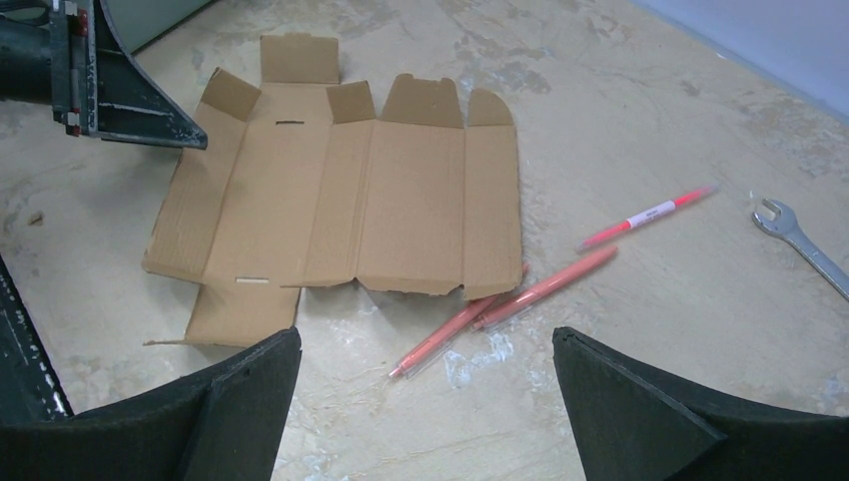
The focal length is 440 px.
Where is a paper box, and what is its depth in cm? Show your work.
Location: (328, 195)
Edge pixels: (167, 194), (517, 178)
Apparent span = √((517 − 167)² + (194 − 178)²) = 350 px
Actual span ≈ 31.9 cm
Depth = focal length × actual span / apparent span = 440 × 31.9 / 350 = 40.1 cm
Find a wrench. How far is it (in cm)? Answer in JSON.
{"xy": [782, 227], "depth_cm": 38.0}
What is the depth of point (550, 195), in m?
0.41
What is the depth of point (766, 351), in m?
0.34
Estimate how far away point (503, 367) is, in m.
0.34
